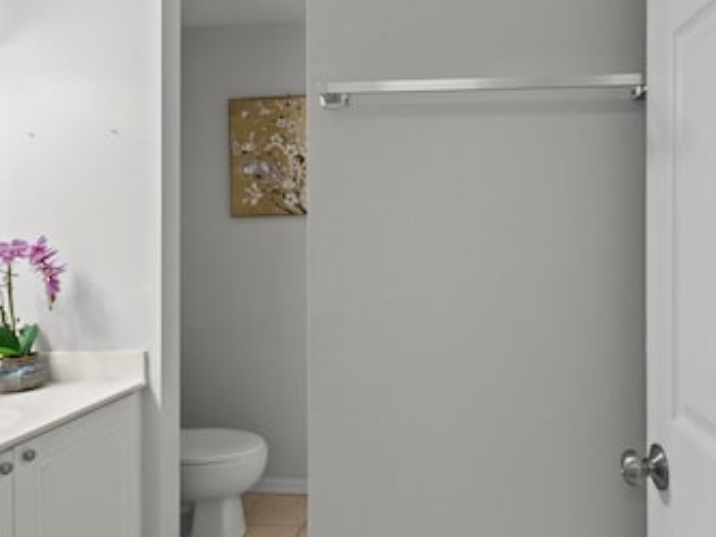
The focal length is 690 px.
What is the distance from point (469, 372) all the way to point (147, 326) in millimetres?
1666

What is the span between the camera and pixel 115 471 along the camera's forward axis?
2.51 m

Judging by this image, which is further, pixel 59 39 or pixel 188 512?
pixel 188 512

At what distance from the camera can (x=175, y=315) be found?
274cm

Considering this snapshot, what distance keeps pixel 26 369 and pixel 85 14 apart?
130 centimetres

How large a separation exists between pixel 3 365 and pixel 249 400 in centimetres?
156

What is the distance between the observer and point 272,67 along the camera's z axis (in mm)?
3851

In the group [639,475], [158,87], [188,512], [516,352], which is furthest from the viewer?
[188,512]

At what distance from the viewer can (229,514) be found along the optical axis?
3307mm

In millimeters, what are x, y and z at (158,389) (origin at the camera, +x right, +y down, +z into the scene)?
(-716, 440, 2678)

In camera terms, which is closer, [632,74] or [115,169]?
[632,74]

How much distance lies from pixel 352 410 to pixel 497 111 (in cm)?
64

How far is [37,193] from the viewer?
2.73 m

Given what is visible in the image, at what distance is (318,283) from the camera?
1.37 m

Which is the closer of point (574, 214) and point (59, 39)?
point (574, 214)

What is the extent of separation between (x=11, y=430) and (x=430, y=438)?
135 cm

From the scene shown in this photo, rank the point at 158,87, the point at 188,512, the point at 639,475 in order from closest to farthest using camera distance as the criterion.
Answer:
the point at 639,475
the point at 158,87
the point at 188,512

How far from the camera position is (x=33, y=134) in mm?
2721

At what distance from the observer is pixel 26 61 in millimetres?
2715

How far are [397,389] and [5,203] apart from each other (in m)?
2.03

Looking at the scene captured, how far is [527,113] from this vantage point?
1.25 m

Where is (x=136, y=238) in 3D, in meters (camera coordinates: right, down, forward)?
(-0.79, -0.11, 2.66)

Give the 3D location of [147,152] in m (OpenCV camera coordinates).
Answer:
(-0.75, -0.43, 2.63)
